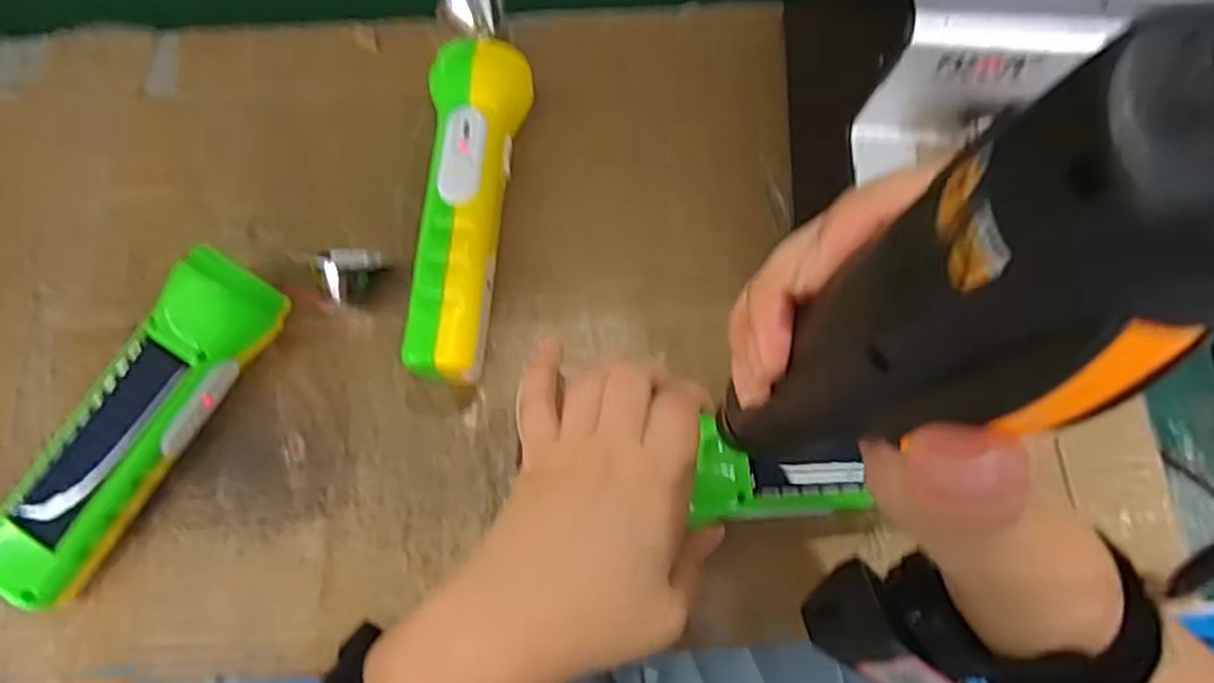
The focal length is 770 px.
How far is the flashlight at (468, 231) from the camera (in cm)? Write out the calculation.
Edges: (488, 38), (454, 385)
Physical size ≈ 17.0 cm
Size in pixels = √((488 − 454)² + (385 − 38)²) = 349 px
Distance from the camera = focal length × physical size / size in pixels = 770 × 17.0 / 349 = 37.5 cm
